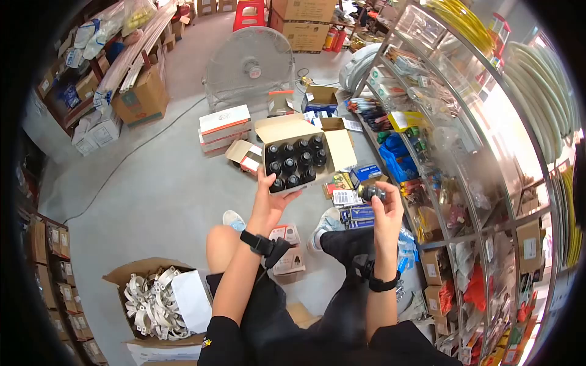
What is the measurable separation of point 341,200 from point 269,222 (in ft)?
2.365

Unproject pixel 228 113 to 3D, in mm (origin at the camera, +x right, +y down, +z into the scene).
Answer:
(-387, -383, 895)

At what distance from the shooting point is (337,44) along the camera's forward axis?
58.24 inches

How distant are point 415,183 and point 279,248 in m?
0.997

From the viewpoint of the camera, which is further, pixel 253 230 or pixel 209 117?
pixel 209 117

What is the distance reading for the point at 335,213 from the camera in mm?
985

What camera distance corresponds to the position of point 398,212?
296 mm

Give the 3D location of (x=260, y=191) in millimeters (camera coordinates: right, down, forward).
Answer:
(-74, 10, 339)

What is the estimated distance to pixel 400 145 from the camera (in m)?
1.013

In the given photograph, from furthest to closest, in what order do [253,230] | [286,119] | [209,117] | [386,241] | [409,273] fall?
[409,273]
[209,117]
[286,119]
[253,230]
[386,241]

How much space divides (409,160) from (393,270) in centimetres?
89.4

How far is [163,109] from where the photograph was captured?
1.004m

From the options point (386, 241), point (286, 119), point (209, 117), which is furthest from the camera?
point (209, 117)

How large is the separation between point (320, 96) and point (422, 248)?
1150 millimetres

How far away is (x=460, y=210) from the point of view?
70.5 cm

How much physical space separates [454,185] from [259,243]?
3.102 feet

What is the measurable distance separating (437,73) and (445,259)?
40.76 inches

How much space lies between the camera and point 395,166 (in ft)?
3.284

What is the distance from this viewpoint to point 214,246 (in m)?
0.382

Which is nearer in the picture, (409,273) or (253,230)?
(253,230)

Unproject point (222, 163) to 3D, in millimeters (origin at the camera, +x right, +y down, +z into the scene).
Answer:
(-431, -124, 972)

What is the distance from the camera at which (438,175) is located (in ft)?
2.610
